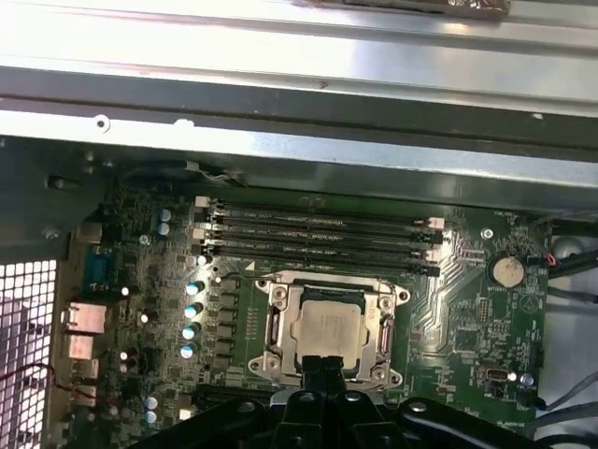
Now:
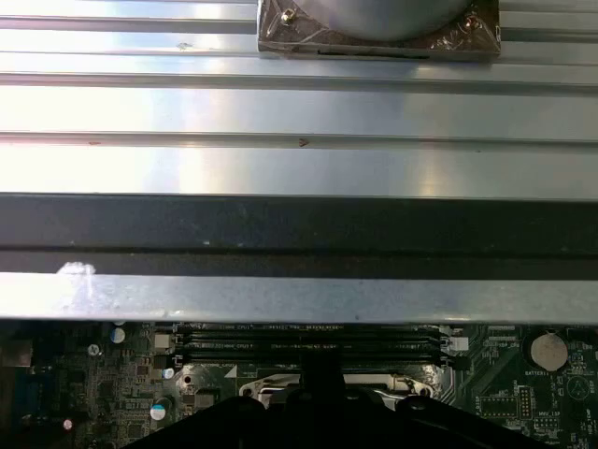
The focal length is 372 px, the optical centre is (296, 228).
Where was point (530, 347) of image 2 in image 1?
[493, 267]
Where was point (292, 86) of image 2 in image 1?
[318, 33]
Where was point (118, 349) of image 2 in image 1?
[162, 241]
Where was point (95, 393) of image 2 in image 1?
[144, 272]
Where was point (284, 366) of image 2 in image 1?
[292, 264]
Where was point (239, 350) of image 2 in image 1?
[258, 249]
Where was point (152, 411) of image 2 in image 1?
[188, 288]
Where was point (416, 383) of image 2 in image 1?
[396, 287]
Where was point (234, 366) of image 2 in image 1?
[253, 261]
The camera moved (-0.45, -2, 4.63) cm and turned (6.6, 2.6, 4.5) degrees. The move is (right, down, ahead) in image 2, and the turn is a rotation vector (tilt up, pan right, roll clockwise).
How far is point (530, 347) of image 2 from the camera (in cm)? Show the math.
Same point in image 1: (493, 267)
Lens distortion: small
With the camera's turn undone = (493, 267) rotated by (-6.6, -2.6, -4.5) degrees = (479, 295)
Disparity in y = 295 − 347 = -52 px
Pixels from centre = 295 − 228 = 67 px
Depth = (focal length × move down − pixels from centre × move ahead) ÷ disparity = (372 × (-2) − 67 × 4.63) ÷ (-52) = (-744 − 310.21) ÷ (-52) = -1054.21 ÷ (-52) = 20.3 cm
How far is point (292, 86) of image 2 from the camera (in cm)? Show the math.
Same point in image 1: (318, 33)
Lens distortion: small
With the camera's turn undone = (318, 33) rotated by (-6.6, -2.6, -4.5) degrees = (287, 84)
Disparity in x = 287 − 292 = -5 px, too small to triangulate
Estimated depth ≈ 24.5 cm
